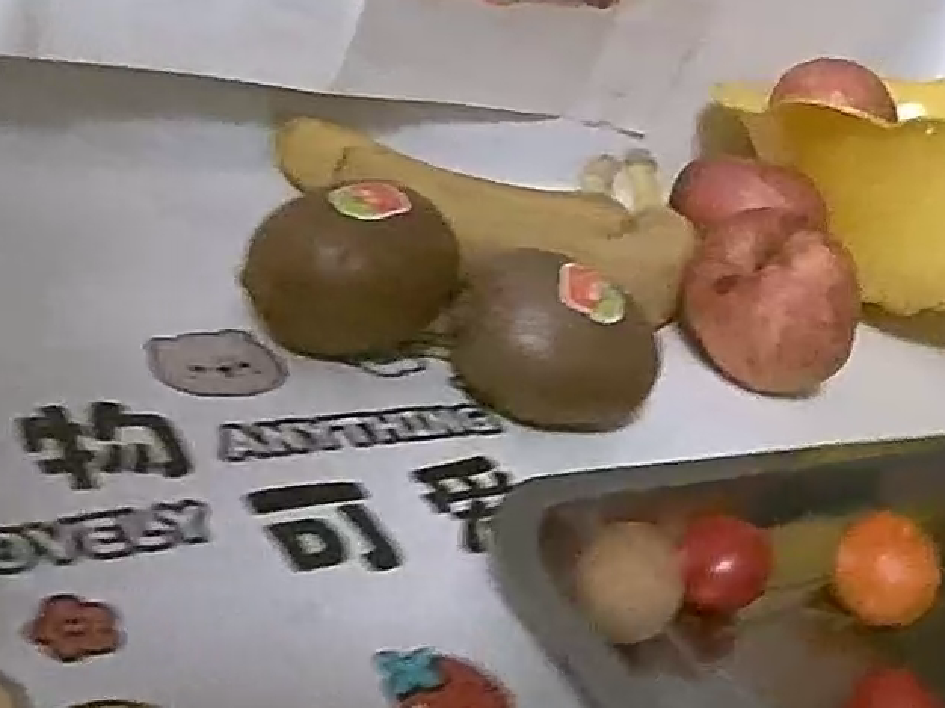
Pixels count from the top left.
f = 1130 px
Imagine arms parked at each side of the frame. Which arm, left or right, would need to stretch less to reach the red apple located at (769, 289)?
right
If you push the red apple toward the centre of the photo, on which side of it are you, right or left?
right
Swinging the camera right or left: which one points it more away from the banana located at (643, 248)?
left
